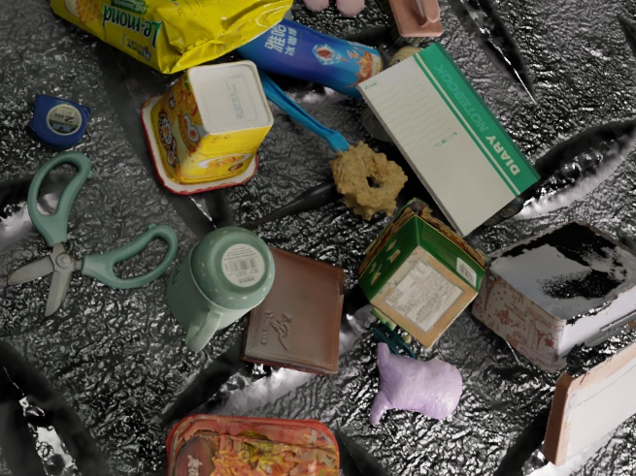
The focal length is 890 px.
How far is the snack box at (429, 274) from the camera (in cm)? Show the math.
Edges: (454, 232), (379, 318)
Real size ≈ 11.8 cm
Size in pixels = √((454 − 379)² + (318 − 232)²) = 114 px
Depth = focal length × real size ÷ size in pixels = 890 × 11.8 ÷ 114 = 92.1 cm
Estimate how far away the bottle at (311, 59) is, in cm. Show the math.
Edges: (237, 49), (383, 67)
Real size ≈ 16.8 cm
Size in pixels = √((383 − 237)² + (67 − 49)²) = 147 px
Depth = focal length × real size ÷ size in pixels = 890 × 16.8 ÷ 147 = 101.7 cm
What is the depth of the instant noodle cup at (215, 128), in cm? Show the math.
Edges: (148, 144), (271, 110)
Real size ≈ 13.3 cm
Size in pixels = √((271 − 148)² + (144 − 110)²) = 128 px
Depth = focal length × real size ÷ size in pixels = 890 × 13.3 ÷ 128 = 92.5 cm
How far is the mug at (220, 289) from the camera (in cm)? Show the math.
Edges: (173, 316), (266, 243)
Real size ≈ 11.3 cm
Size in pixels = √((266 − 173)² + (316 − 243)²) = 118 px
Depth = focal length × real size ÷ size in pixels = 890 × 11.3 ÷ 118 = 85.2 cm
